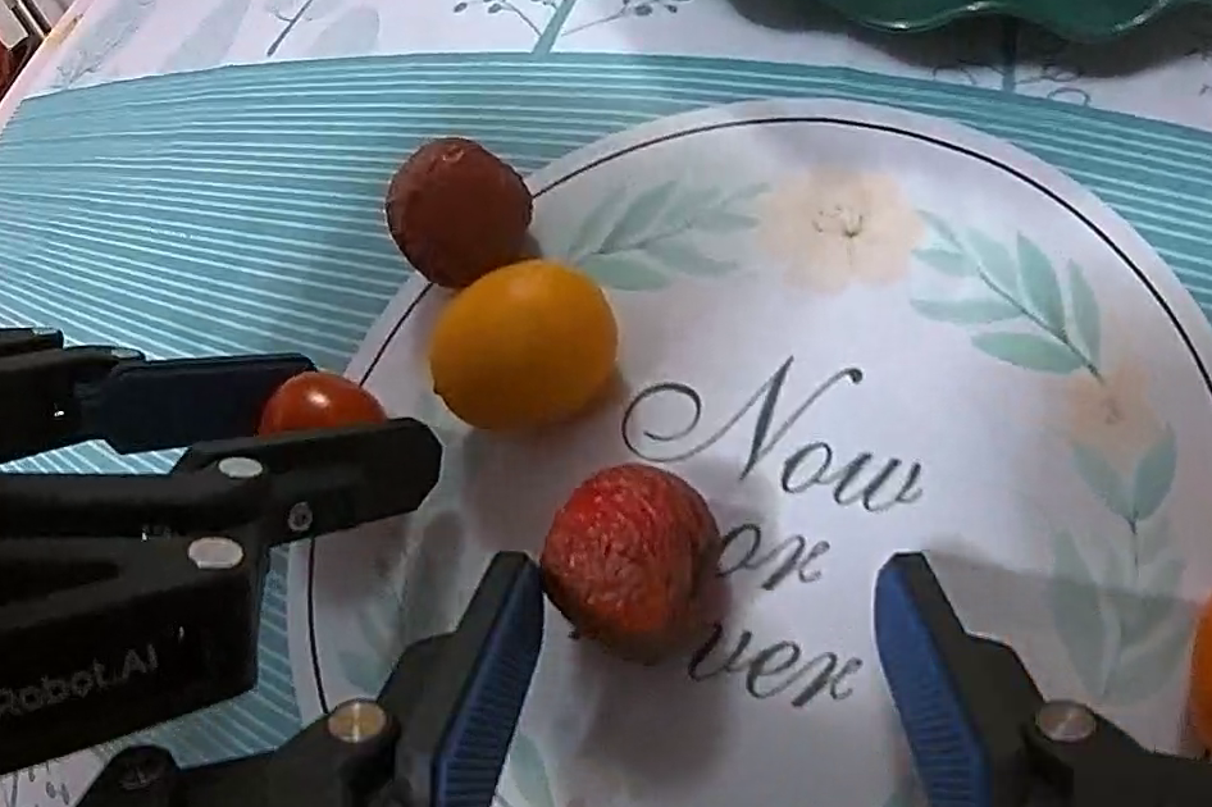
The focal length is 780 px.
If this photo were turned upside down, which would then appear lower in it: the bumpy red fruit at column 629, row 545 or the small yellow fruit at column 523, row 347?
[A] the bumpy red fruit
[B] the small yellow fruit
[B] the small yellow fruit
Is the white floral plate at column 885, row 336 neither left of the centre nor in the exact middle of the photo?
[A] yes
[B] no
[A] yes
